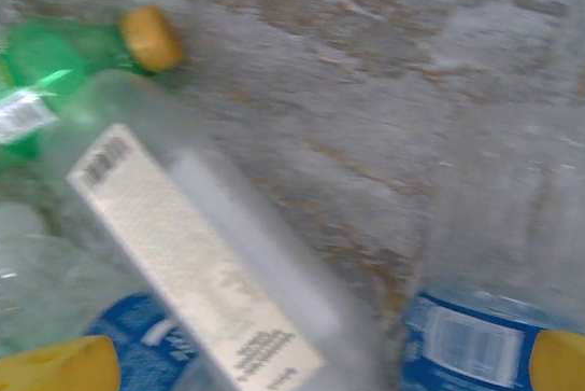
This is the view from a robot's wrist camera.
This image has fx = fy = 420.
Operator question: is the green bottle at [31, 66] on the right of the gripper? Return a boolean.
=> false
How far in front of the end effector tip, along its axis, is the blue label at [155, 351]?
=> 5.8 cm
Looking at the gripper, is the blue label at [155, 351] off to its left or its right?
=> left
How much farther forward along the gripper's axis is the green bottle at [31, 66] than the fingertips?
=> 12.5 cm
